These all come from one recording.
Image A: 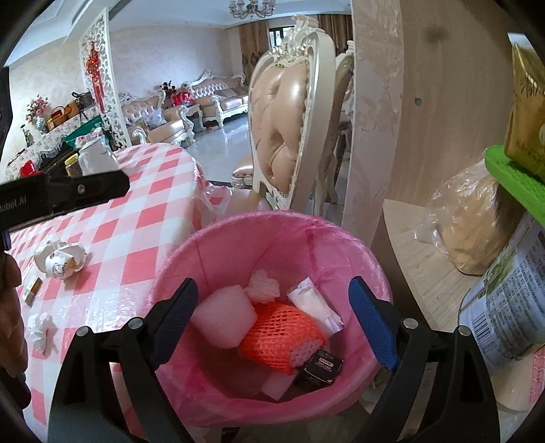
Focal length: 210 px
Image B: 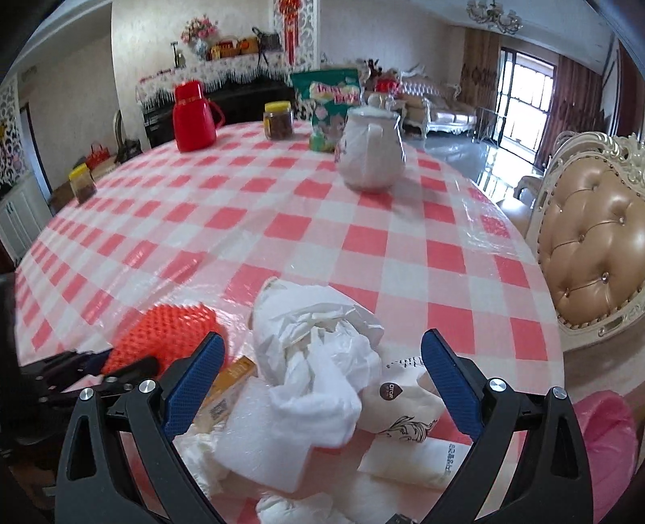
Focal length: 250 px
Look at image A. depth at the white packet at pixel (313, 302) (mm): 291
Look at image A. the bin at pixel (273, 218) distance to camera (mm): 269
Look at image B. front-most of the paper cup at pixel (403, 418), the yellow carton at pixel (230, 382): paper cup
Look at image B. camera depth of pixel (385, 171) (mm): 381
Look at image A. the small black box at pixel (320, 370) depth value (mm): 209
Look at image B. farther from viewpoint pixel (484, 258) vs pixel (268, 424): pixel (484, 258)
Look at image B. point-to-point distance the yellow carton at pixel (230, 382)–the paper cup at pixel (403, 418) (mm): 123
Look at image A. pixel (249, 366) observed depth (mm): 245
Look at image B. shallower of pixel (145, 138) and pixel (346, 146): pixel (346, 146)
